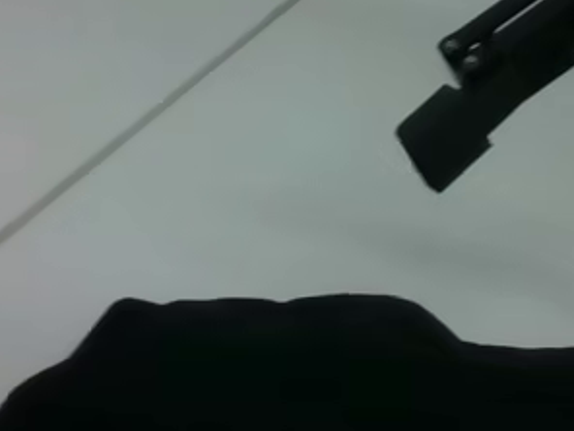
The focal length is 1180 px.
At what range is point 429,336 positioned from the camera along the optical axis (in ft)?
1.291

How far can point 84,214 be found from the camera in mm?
464

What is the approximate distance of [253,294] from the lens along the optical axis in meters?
0.423

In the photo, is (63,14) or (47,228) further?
(63,14)

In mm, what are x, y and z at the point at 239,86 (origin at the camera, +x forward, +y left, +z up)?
(556, 23, 61)

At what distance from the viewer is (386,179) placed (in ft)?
1.605

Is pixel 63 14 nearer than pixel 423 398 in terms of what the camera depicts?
No

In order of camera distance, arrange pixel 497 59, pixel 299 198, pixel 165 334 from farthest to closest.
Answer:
pixel 299 198, pixel 165 334, pixel 497 59

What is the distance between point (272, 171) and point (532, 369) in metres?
0.155

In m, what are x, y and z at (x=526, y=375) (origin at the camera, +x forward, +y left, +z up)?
(0.380, -0.076, -0.051)

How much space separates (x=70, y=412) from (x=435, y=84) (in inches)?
10.77

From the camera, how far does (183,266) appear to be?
43.6 cm

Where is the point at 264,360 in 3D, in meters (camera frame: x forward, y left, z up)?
(0.379, 0.007, -0.046)

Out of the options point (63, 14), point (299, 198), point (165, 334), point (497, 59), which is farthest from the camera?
point (63, 14)

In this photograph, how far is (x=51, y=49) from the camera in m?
0.585

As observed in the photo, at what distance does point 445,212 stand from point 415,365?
10.3 cm

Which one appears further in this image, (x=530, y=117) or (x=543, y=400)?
(x=530, y=117)

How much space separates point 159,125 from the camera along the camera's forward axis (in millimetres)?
525

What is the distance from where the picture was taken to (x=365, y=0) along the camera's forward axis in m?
0.643

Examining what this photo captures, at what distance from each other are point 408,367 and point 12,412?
123mm

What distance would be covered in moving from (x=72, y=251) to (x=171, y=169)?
0.068 metres

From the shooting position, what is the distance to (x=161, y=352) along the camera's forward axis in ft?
1.257

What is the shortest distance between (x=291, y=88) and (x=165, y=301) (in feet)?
0.555
